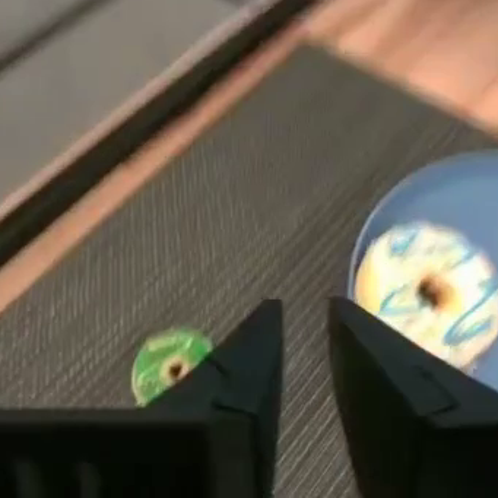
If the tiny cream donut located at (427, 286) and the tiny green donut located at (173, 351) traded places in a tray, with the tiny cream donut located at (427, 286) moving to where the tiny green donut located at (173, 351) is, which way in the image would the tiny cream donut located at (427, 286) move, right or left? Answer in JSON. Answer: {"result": "left"}
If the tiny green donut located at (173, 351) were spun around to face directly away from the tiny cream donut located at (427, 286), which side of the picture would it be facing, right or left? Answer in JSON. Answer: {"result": "left"}
